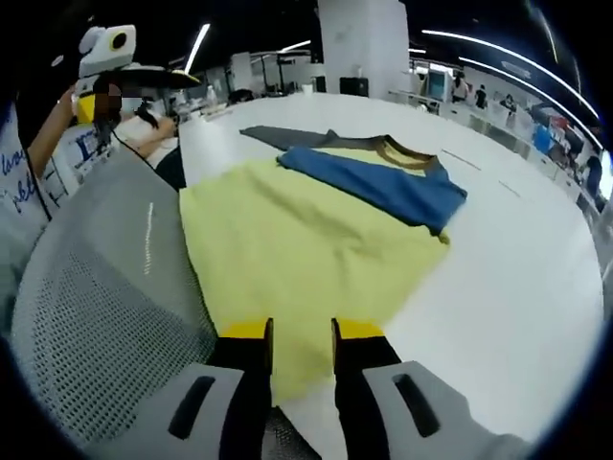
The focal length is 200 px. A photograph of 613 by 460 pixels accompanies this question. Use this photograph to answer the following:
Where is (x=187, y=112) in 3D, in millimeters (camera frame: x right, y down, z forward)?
(-3008, -3059, 3984)

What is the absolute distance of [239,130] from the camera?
606 millimetres

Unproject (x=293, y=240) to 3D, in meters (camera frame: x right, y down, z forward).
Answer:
(-0.010, 0.011, 0.223)

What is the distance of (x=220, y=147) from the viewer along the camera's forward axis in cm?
52.0

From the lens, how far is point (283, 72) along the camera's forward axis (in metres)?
4.516

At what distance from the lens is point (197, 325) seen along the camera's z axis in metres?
0.159

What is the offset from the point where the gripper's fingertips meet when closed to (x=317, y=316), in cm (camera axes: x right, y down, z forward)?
(0.0, 1.5, 2.7)

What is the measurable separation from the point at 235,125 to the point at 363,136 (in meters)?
0.546

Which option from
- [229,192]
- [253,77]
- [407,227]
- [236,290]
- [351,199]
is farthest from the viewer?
[253,77]

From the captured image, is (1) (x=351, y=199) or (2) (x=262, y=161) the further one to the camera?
(2) (x=262, y=161)

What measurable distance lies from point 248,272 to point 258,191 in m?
0.148

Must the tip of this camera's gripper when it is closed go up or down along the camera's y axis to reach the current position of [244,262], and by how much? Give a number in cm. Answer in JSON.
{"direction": "up", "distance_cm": 2.2}

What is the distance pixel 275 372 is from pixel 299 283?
0.277ft

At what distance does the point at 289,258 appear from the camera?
20.5 centimetres

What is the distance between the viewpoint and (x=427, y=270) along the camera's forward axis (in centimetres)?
17.5

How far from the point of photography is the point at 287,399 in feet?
0.350

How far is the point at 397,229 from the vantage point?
0.213m

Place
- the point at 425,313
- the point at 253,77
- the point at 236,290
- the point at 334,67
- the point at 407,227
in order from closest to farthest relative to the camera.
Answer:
the point at 425,313
the point at 236,290
the point at 407,227
the point at 334,67
the point at 253,77

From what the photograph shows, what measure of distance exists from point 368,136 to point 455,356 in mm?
510

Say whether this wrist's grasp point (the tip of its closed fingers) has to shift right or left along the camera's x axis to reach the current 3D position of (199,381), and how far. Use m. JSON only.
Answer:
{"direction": "left", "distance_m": 0.047}

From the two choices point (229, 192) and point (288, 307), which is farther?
point (229, 192)

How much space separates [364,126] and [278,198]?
1.434 feet

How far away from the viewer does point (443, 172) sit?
29.2 cm

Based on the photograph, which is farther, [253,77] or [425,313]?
[253,77]

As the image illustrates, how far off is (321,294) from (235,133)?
2.100 feet

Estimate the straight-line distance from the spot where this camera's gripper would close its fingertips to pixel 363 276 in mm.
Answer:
67

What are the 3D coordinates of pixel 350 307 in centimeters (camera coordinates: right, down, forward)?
(3.9, 6.4, 15.7)
